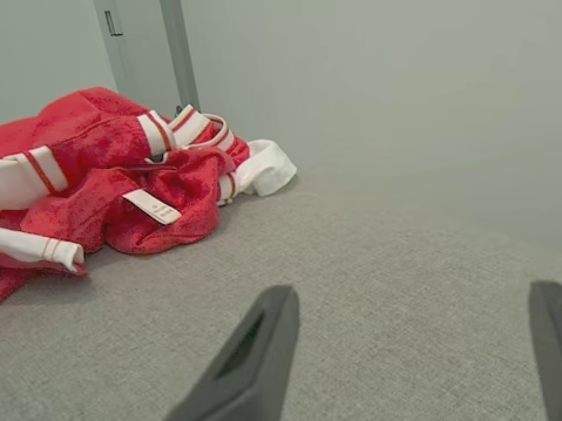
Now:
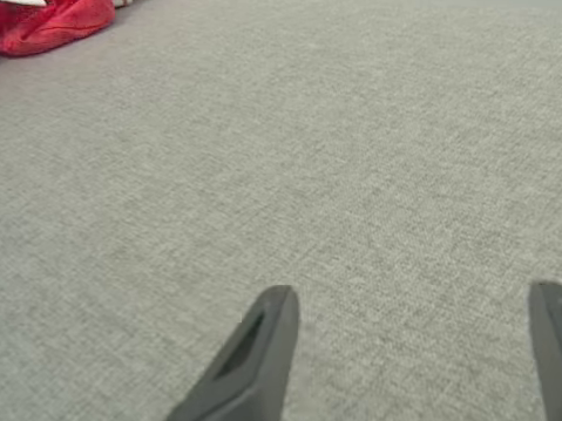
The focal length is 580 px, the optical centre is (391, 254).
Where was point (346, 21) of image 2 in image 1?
[430, 281]
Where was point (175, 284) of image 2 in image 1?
out of view
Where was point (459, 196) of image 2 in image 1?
out of view
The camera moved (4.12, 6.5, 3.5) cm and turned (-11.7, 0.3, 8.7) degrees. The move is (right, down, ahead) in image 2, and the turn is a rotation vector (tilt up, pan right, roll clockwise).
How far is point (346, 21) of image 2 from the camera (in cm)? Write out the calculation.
In image 1: (430, 281)
Lens distortion: small
Corrected for the turn = (430, 281) rotated by (11.7, -0.3, -8.7) degrees = (422, 156)
Shift in y = 156 − 21 = 135 px
Pixels from centre = 156 − 254 = -98 px
Depth = (focal length × move down − pixels from centre × move ahead) / shift = (580 × 6.5 − (-98) × 3.5) / 135 = (3770 − (-343)) / 135 = 4113 / 135 = 30.5 cm
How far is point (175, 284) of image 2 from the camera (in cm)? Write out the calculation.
In image 1: out of view, so can't triangulate
Depth ≈ 15.7 cm
